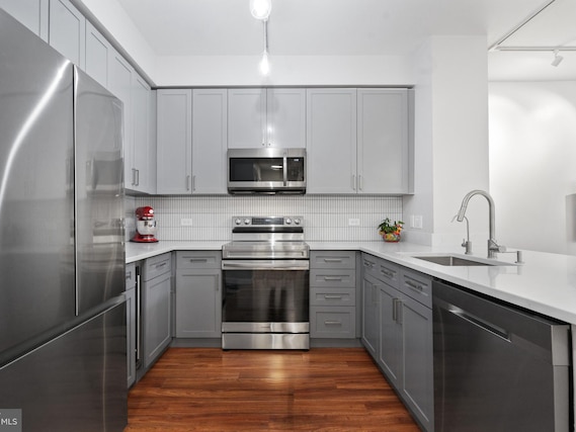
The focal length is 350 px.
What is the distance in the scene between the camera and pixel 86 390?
4.29 ft

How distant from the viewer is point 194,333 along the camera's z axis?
10.3ft

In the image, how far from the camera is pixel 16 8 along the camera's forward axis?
1.48m

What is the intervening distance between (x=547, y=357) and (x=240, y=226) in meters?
2.99

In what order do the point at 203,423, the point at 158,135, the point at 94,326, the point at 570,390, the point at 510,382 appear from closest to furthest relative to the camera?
the point at 570,390 → the point at 510,382 → the point at 94,326 → the point at 203,423 → the point at 158,135

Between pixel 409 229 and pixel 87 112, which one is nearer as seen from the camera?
pixel 87 112

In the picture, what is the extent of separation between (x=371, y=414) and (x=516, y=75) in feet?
11.9

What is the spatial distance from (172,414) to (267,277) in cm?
131

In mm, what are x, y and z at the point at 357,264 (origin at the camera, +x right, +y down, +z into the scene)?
(630, 440, 3205)

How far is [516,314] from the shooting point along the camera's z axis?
1.11 metres

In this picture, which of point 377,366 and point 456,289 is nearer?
point 456,289

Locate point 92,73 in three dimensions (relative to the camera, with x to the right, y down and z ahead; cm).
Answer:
(-125, -91, 220)

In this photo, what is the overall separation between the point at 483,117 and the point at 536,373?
2.56 meters

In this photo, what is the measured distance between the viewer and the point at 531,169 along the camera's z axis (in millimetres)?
3849

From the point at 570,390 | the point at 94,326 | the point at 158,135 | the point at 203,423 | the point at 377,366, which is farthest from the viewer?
the point at 158,135

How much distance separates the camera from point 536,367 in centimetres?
104

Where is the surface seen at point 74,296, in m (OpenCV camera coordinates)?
(-0.76, 0.29, 1.22)

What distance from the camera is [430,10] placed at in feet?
8.88

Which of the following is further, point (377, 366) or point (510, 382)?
point (377, 366)

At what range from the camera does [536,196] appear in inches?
152

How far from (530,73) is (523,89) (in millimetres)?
204

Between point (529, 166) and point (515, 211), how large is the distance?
505 millimetres

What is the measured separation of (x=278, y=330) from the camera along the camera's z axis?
3.07 meters
